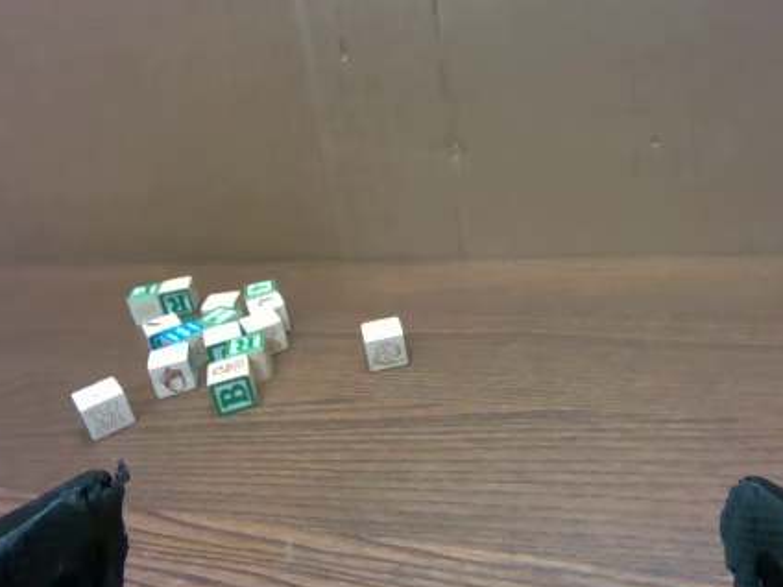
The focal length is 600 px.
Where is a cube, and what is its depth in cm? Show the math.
Position in the image: (100, 399)
Opposite edges: (93, 384), (113, 431)
Size in the image = √((113 - 93)² + (431 - 384)²) = 51 px
Actual size ≈ 3.8 cm
Distance from the camera = focal length · actual size / size in the image = 600 · 3.8 / 51 = 44.7 cm
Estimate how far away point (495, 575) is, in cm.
29.3
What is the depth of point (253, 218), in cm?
71.2
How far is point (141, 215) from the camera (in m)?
0.76
